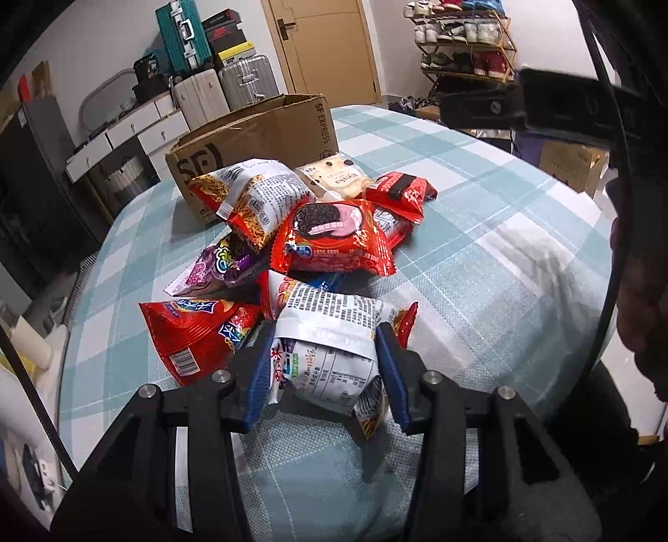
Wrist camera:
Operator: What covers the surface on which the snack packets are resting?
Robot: The surface is covered with a blue and white checked tablecloth.
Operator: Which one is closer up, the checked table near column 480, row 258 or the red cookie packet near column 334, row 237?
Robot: the red cookie packet
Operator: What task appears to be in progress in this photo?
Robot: Picking up snack packets with a gripper
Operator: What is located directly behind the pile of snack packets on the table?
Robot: An open cardboard box is located directly behind the pile of snack packets.
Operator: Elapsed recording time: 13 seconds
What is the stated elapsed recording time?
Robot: The stated elapsed recording time is 13 seconds.
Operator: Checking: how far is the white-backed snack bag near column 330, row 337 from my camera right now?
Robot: around 11.0 cm
